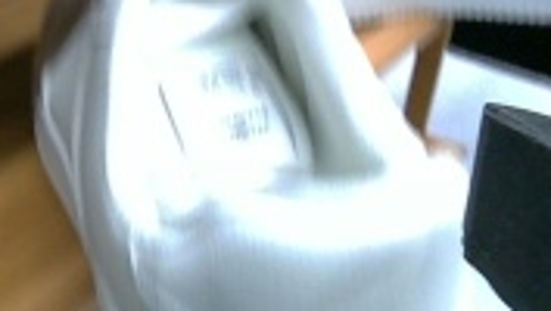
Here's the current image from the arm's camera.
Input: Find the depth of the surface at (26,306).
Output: 22.1 cm.
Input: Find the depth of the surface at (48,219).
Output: 25.2 cm.
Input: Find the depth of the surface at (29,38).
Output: 34.6 cm.
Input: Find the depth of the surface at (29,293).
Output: 22.5 cm.
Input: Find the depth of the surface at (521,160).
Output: 9.6 cm.
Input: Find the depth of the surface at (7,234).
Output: 24.3 cm.
